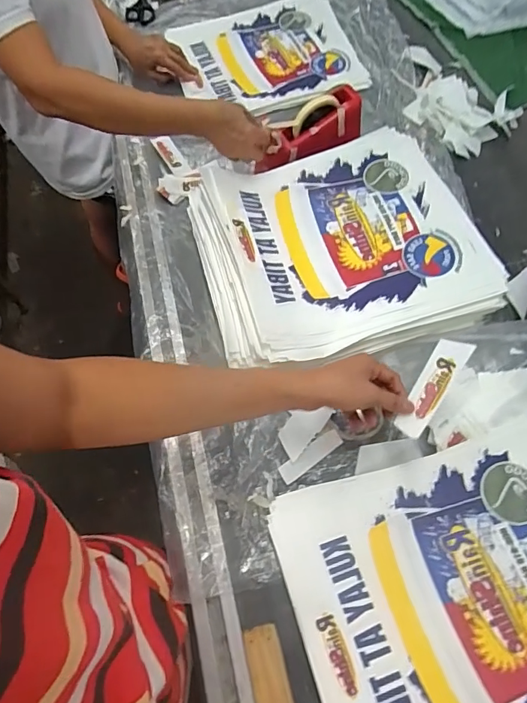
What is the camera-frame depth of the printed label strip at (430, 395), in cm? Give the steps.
Edge pixels: (459, 341), (403, 433)
True size parallel to the image plane ≈ 12.9 cm
Size in pixels = √((459 − 403)² + (433 − 341)²) = 108 px
Focal length ≈ 460 px
Depth = focal length × true size / size in pixels = 460 × 12.9 / 108 = 54.9 cm
